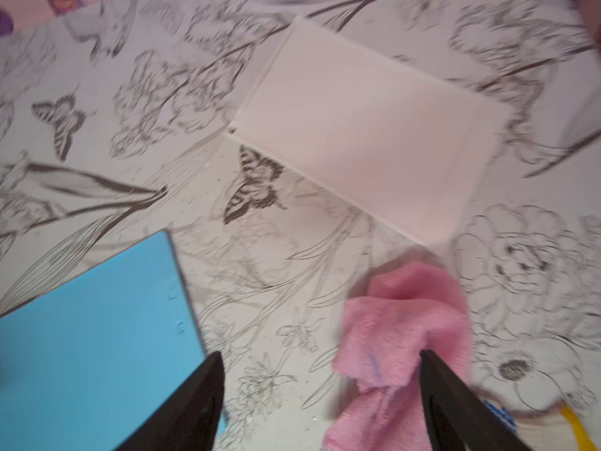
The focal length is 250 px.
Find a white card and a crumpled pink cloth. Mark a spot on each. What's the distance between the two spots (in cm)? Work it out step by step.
White card: pixel (365, 144), depth ≈ 26.0 cm
Crumpled pink cloth: pixel (392, 332), depth ≈ 18.1 cm
Offset across the image ≈ 14.8 cm
Depth offset = 26.0 - 18.1 = 7.9 cm
Straight-line distance = sqrt(offset across the image^2 + depth offset^2) = sqrt(14.8^2 + 7.9^2) = 16.8 cm
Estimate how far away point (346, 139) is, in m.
0.263
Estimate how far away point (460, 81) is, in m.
0.260
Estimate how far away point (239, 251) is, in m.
0.257
